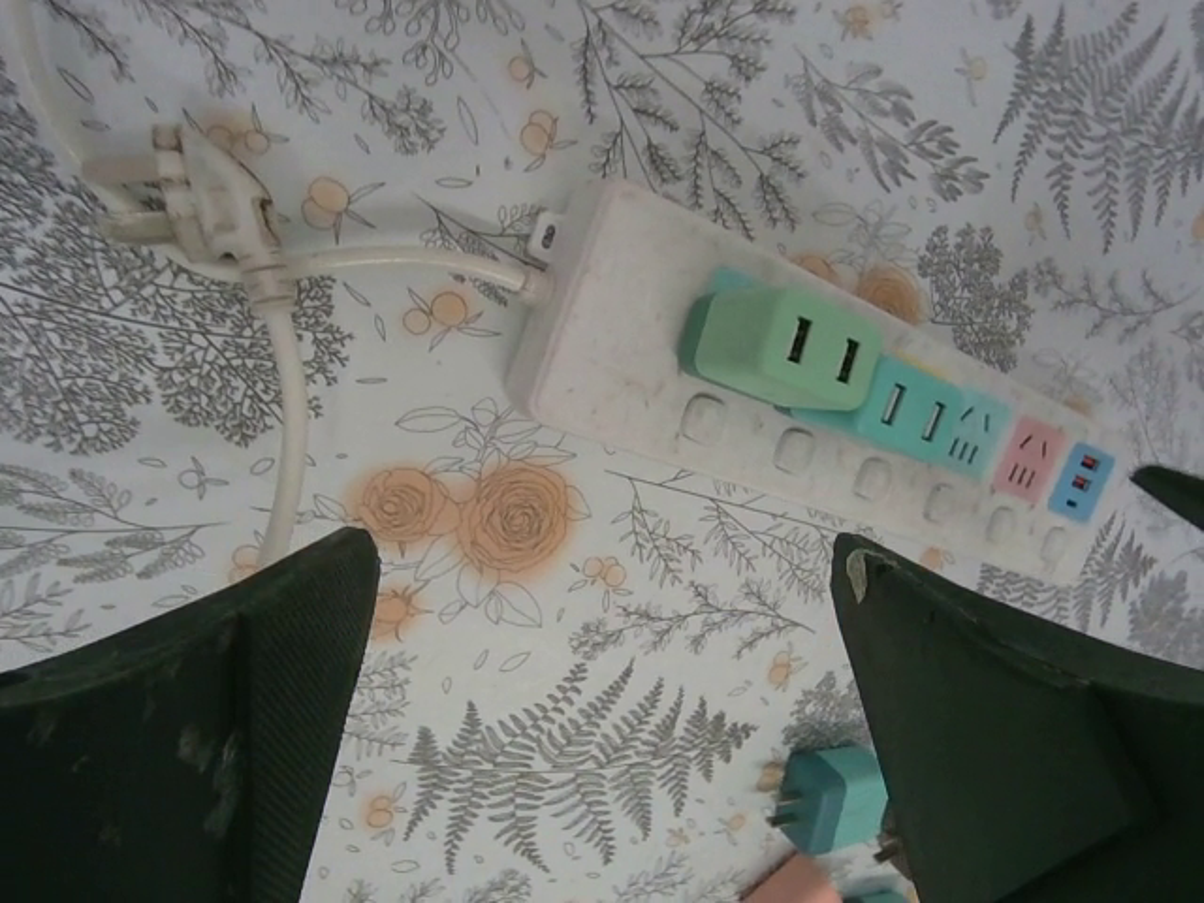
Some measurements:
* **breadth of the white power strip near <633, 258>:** 7.6 cm.
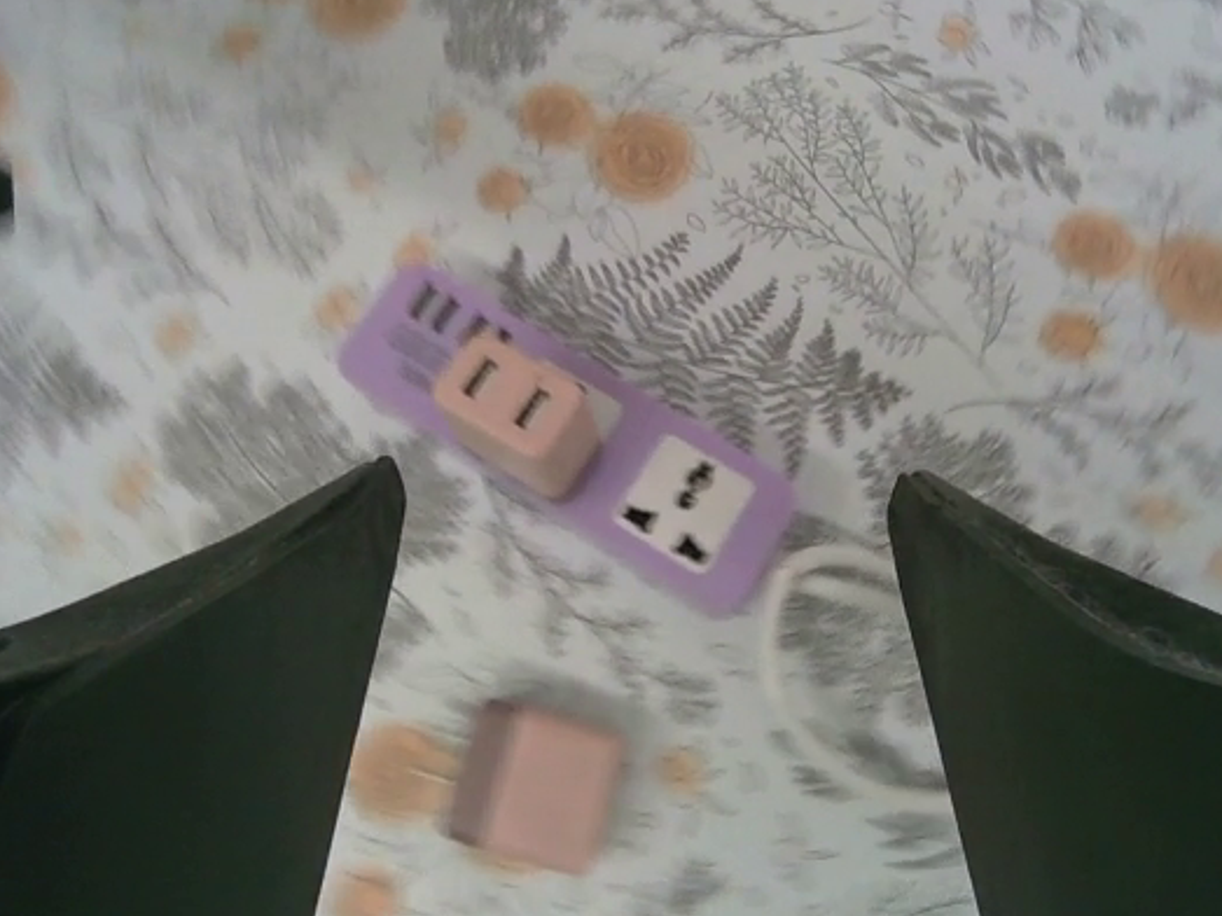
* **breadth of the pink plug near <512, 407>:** 4.9 cm.
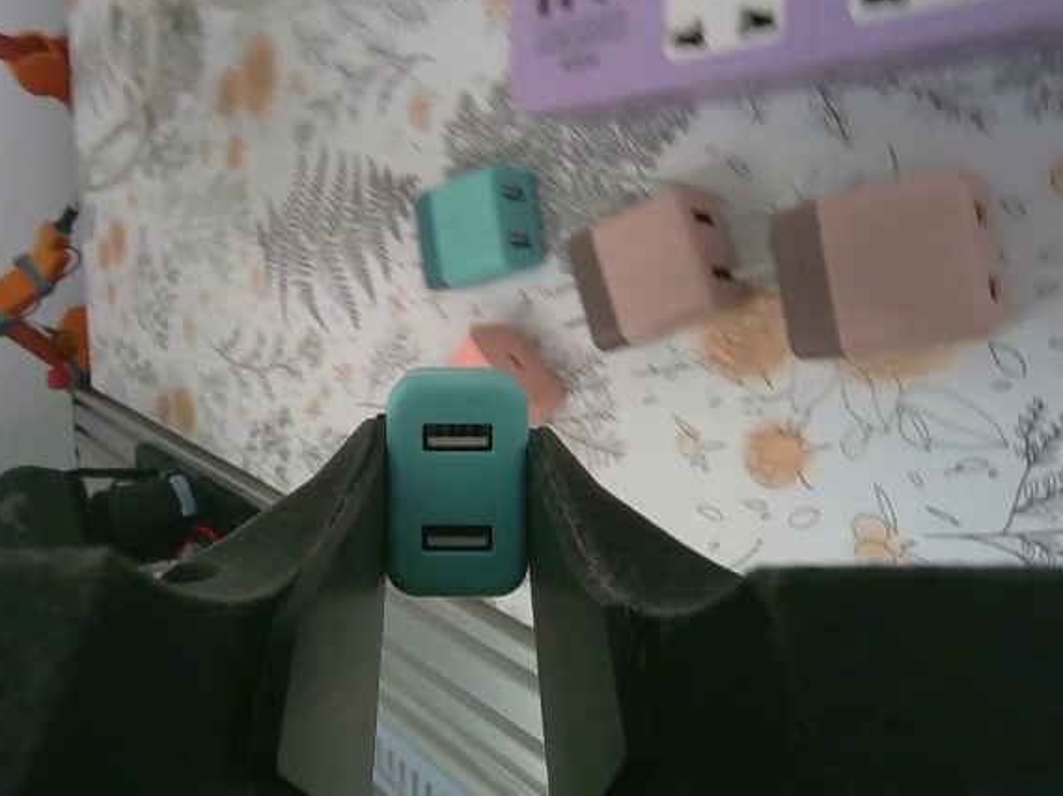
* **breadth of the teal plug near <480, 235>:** 4.9 cm.
